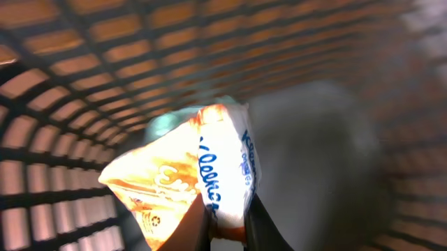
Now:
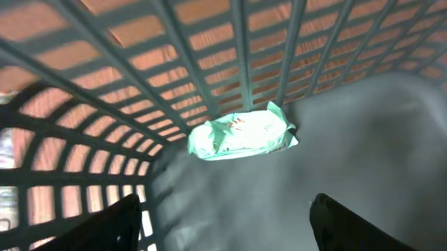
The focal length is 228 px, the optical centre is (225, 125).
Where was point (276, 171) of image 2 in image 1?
hidden
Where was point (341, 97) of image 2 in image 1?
[284, 97]
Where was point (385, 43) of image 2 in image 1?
[314, 55]
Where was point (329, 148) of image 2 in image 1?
[273, 138]
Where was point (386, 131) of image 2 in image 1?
[317, 125]
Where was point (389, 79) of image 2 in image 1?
[319, 85]
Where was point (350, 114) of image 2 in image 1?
[291, 111]
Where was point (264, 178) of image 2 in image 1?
hidden
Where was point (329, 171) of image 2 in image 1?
[273, 157]
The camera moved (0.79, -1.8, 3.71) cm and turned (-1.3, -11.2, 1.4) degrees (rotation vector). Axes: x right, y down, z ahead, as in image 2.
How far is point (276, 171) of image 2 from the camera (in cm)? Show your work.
Same point in image 1: hidden, so can't triangulate
Depth by eye ≈ 26.3 cm
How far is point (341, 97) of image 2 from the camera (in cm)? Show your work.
Same point in image 1: (284, 97)
Lens distortion: small
Without the rotation = (284, 97) rotated by (1.3, 11.2, -1.4) degrees = (334, 87)
Parallax in y = 87 − 97 = -10 px
Pixels from centre = 87 − 125 = -38 px
Depth = (focal length × move down − pixels from centre × move ahead) ÷ parallax = (228 × (-1.8) − (-38) × 3.71) ÷ (-10) = (-410.4 − (-140.98)) ÷ (-10) = -269.42 ÷ (-10) = 26.9 cm
